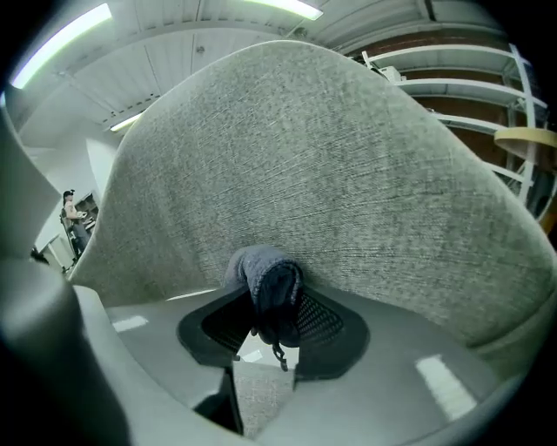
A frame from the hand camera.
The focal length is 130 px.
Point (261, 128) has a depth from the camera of 3.5 inches.
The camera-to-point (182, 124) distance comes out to 4.0 inches.
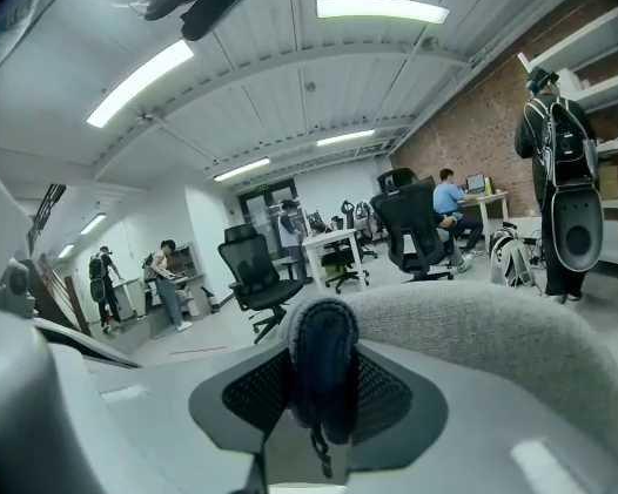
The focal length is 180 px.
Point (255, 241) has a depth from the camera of 73.0 inches.
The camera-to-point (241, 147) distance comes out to 122.8 inches.
